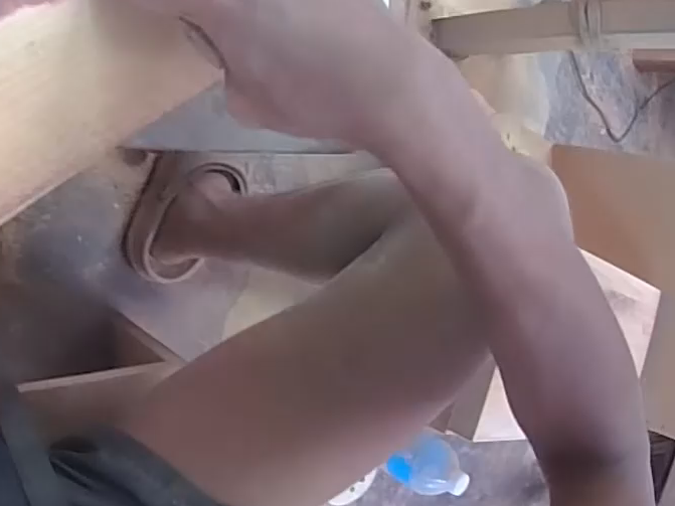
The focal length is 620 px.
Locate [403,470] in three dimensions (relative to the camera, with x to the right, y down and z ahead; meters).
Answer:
(0.104, 0.292, 0.823)

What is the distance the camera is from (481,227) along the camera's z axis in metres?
0.26

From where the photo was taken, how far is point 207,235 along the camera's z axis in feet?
2.01

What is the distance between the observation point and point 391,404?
1.226 feet

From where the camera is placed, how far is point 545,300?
269 millimetres

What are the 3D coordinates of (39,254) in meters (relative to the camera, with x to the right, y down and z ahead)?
(-0.330, 0.000, 0.634)

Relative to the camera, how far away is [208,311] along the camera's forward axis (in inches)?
30.83

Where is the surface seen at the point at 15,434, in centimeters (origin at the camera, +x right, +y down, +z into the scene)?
(-23.9, 14.1, 41.2)

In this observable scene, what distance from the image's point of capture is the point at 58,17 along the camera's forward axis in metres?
0.27

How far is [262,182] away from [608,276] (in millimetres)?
446

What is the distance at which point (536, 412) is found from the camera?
11.94 inches

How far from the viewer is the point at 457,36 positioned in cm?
93.6

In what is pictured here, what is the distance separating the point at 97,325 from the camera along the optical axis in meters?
0.68
